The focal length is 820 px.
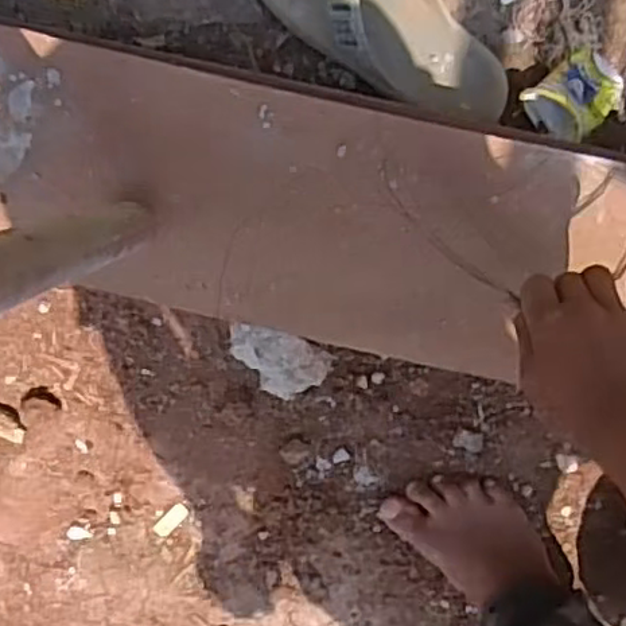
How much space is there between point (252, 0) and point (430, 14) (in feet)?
0.55

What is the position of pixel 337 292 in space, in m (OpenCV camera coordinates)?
(0.021, -0.017, 0.691)

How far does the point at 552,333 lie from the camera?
0.53 m

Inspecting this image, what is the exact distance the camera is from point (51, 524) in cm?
89.1

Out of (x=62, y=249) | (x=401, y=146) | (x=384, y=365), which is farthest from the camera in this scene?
(x=384, y=365)

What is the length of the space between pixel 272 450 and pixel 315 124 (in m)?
0.35

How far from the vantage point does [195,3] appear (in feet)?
2.52

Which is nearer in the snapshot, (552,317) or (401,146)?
(552,317)

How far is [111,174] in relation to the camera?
0.69m

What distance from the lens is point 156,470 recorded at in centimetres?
87.1

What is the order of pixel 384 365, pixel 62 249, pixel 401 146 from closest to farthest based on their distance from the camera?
pixel 62 249 → pixel 401 146 → pixel 384 365

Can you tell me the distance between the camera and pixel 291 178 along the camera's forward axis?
0.67 meters

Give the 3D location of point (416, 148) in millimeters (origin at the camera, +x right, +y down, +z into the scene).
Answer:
(81, -129, 637)

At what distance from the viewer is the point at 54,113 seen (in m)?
0.68

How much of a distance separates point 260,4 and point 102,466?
49.5 cm

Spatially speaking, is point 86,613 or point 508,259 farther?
point 86,613

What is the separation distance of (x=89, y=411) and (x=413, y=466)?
339mm

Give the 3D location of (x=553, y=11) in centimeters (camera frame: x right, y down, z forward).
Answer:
(22.7, -28.4, 75.5)

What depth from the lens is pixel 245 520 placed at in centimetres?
87.9

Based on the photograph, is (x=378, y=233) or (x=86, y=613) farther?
(x=86, y=613)

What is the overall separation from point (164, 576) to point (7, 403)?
244 mm

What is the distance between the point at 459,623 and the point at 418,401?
25.0 cm

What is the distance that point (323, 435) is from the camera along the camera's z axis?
85.0 cm
